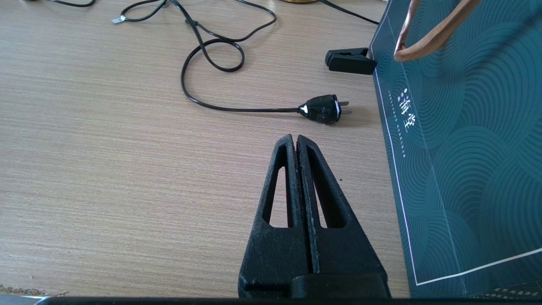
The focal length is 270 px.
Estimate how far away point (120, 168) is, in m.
0.287
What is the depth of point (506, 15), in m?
0.181
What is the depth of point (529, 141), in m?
0.158
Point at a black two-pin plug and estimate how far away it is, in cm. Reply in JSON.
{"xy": [322, 110], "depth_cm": 32.8}
